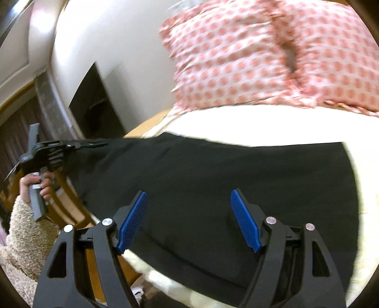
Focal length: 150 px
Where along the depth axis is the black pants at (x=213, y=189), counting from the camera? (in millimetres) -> It's about 182 mm away.
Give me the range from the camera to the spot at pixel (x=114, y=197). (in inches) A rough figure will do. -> Its depth is about 9 in.
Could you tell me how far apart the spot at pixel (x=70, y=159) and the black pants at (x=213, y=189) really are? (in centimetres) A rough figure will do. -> Roughly 34 cm.
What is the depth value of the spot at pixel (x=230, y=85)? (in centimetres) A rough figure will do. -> Somewhere near 41 cm.
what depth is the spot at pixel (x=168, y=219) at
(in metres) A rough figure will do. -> Around 0.16 m.
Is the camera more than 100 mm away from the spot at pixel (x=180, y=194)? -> yes
